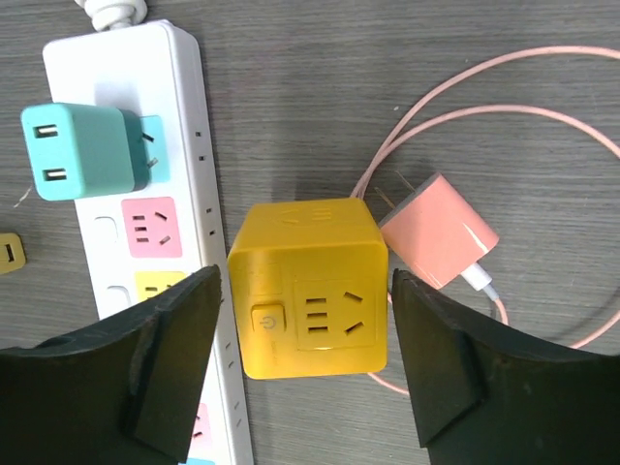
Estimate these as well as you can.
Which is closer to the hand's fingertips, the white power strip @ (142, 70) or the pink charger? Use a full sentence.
Weighing the white power strip against the pink charger, the one closer to the hand is the pink charger.

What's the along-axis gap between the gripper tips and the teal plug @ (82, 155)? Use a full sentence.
The forward distance from the fingertips along the gripper's pointing direction to the teal plug @ (82, 155) is 0.044 metres.

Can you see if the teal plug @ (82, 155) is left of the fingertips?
yes

